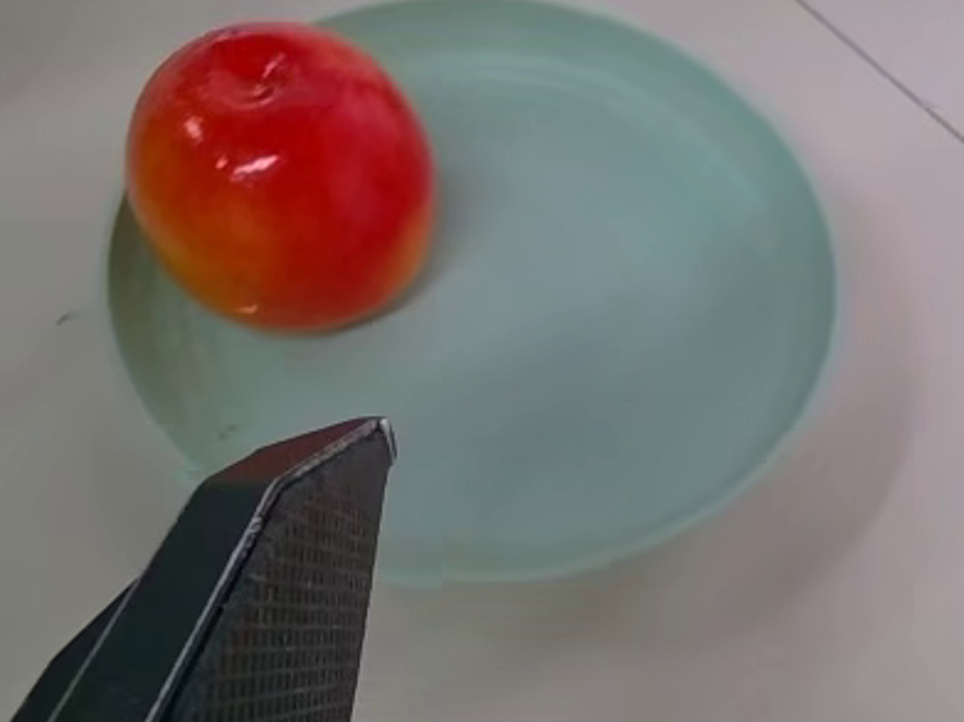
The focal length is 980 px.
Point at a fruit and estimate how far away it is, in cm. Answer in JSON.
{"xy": [279, 151], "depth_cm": 21.3}
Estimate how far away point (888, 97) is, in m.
0.352
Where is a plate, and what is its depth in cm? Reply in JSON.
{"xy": [602, 353], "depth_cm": 27.1}
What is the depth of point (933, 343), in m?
0.292
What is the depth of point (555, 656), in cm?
22.5
